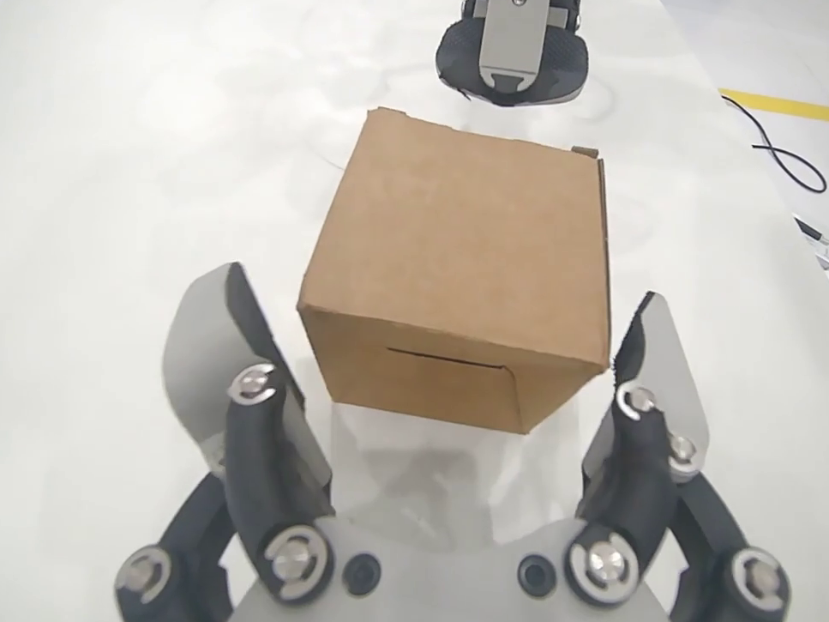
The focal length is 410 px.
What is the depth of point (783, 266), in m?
0.242
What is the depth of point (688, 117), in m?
0.316
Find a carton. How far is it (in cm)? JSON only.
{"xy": [464, 254], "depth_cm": 10.8}
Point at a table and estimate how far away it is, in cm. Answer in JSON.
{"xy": [102, 84], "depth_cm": 24.5}
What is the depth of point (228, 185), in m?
0.216
